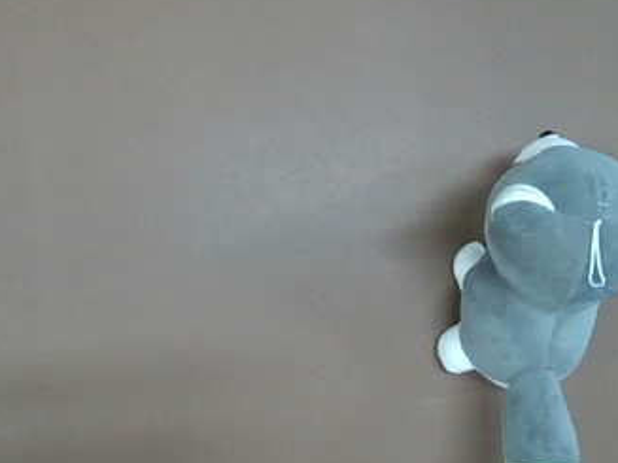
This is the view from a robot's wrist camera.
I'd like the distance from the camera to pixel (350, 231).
0.640 meters
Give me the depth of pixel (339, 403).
0.634 meters
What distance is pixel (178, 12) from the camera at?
0.627 meters
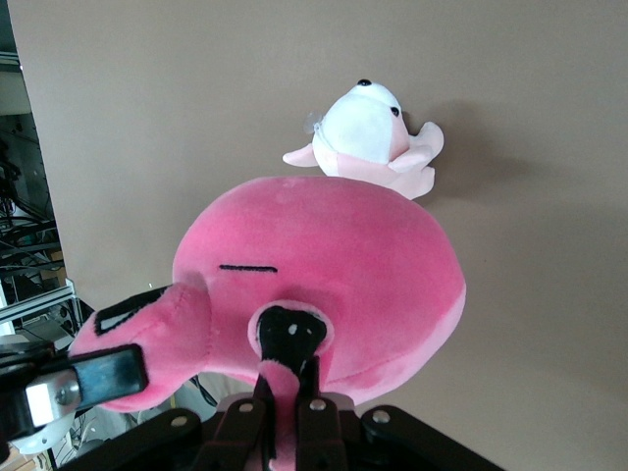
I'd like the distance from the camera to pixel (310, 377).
0.135 meters
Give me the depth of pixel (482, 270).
0.506 meters
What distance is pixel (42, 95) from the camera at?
1.146 meters
